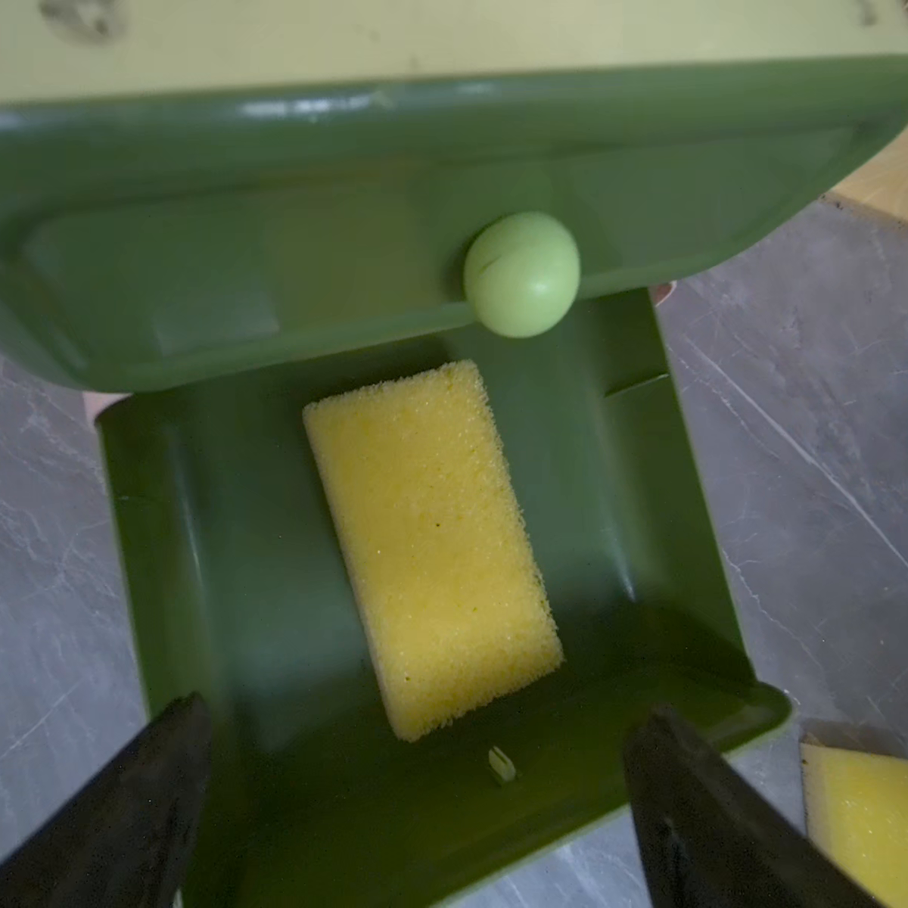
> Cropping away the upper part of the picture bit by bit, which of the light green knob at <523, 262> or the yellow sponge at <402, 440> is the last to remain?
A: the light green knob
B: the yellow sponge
B: the yellow sponge
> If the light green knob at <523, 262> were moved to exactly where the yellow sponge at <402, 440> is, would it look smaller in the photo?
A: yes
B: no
A: yes
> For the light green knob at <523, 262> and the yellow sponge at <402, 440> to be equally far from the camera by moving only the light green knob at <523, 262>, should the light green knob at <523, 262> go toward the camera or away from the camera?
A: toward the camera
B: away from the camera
B: away from the camera
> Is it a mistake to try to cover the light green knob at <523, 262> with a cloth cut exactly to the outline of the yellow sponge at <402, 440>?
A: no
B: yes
A: no
